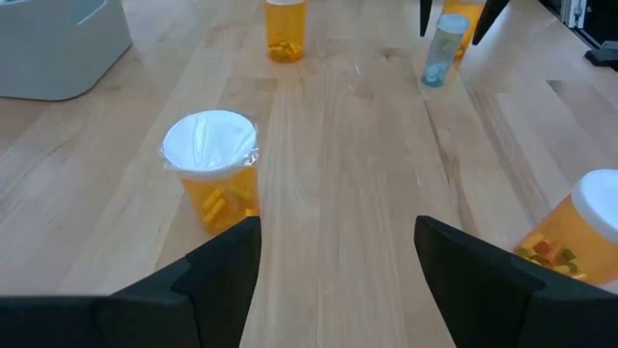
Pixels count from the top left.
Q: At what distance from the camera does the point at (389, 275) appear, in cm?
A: 18.1
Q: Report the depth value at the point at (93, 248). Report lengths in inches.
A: 7.2
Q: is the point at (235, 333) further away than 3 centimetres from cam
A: yes
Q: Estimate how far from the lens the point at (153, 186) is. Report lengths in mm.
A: 215
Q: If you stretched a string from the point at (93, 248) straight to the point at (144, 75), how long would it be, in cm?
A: 18.6
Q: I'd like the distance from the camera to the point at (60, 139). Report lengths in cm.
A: 23.9
